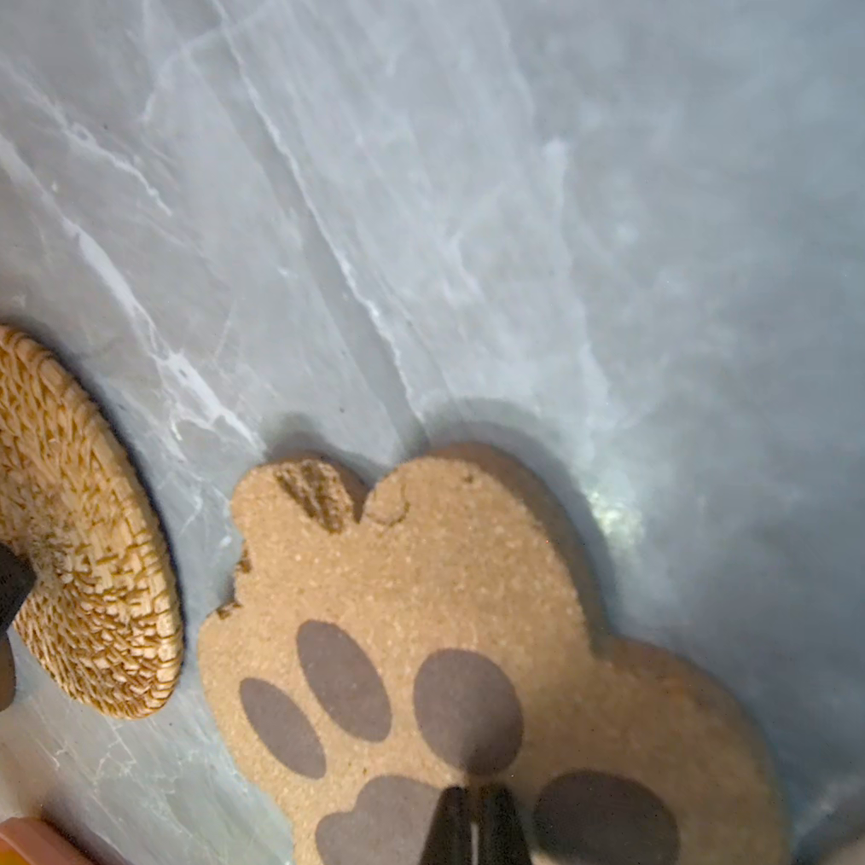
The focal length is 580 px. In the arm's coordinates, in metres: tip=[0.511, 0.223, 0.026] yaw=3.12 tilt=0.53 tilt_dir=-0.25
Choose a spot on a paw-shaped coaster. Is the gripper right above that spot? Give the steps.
Paw-shaped coaster: pixel (411, 658)
Going straight down, the gripper lands at: (505, 774)
Gap right in the image ≈ -0.013 m
Gap up in the image ≈ 0.023 m
Image right, in the arm's axes = (cos(yaw), sin(yaw)) = (cos(3.12), sin(3.12)) = (-1.000, 0.022)
Image up, in the arm's axes = (-sin(yaw), cos(yaw)) = (-0.022, -1.000)
Move = gap right × image right + gap up × image up = -0.013 × (-1.000, 0.022) + 0.023 × (-0.022, -1.000) = (0.012, -0.023) m
New position = tip + move = (0.511, 0.223) + (0.012, -0.023) = (0.523, 0.200) m
Length of the move = √(0.012² + (-0.023)²) = 0.026 m
Lined up (within 0.02 m)? 0.026 ≥ 0.02, so no
